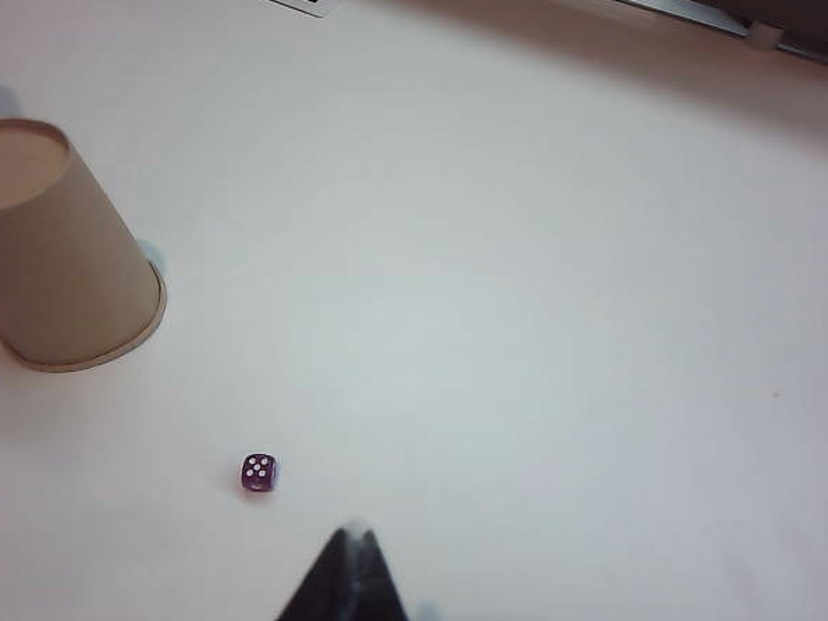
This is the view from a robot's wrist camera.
The purple die lies to the gripper's left.
The forward distance from the fingertips along the approach axis to the purple die is 118 mm.
